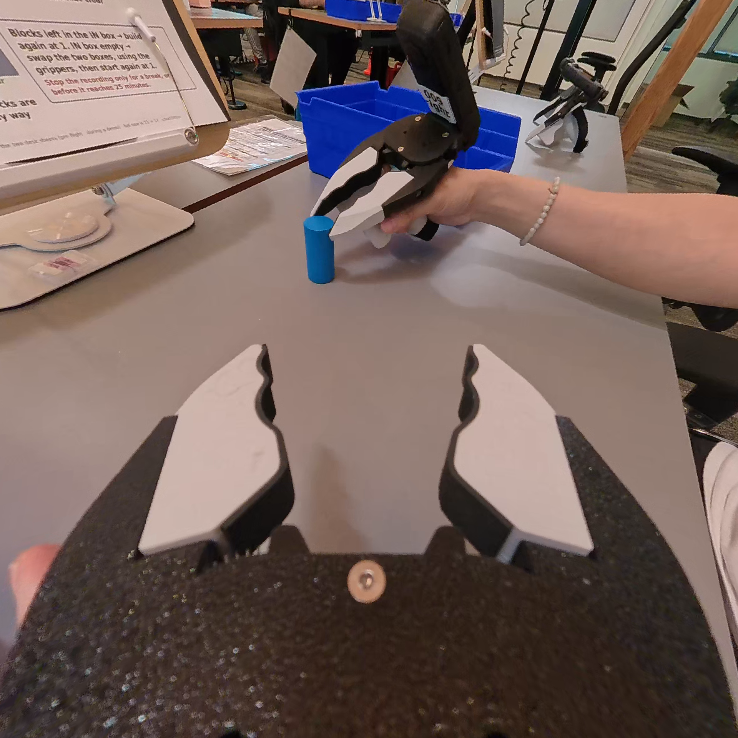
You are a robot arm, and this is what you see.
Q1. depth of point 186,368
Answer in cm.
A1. approx. 25.2 cm

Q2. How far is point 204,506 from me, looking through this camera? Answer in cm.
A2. approx. 6.4 cm

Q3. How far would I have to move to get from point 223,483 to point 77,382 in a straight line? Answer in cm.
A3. approx. 25.1 cm

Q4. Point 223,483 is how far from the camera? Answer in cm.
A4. approx. 6.8 cm

